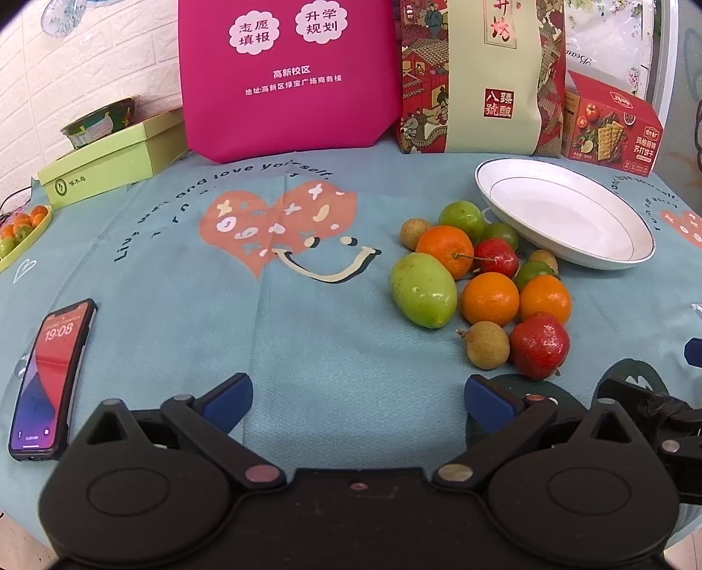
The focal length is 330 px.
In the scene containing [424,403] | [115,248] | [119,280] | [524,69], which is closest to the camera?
[424,403]

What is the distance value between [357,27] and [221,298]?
37.8cm

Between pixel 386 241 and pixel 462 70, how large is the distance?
0.264 m

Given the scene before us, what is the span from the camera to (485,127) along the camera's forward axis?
0.367 metres

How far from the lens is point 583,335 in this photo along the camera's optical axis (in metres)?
0.178

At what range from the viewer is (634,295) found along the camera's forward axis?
0.201 meters

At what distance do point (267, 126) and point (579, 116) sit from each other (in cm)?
45.8

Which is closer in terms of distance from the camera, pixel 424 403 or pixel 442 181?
pixel 424 403

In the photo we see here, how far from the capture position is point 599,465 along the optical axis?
0.165 ft

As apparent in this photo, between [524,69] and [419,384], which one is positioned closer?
[419,384]

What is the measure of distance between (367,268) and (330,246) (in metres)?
0.039

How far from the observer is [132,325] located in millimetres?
194

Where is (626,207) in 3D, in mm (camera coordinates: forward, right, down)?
(268, 304, -106)

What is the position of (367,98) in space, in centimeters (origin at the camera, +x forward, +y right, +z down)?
(36.8, 1.1, -26.3)

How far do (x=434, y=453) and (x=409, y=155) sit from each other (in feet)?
1.222

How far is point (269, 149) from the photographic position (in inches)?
15.62

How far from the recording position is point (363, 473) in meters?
0.060

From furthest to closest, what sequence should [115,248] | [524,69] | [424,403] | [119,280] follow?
[524,69], [115,248], [119,280], [424,403]

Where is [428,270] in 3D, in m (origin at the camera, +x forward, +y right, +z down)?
(0.186, 0.040, -0.017)

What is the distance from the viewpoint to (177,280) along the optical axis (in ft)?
0.743

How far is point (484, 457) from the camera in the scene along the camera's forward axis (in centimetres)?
6.3

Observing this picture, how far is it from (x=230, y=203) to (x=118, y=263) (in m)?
0.128
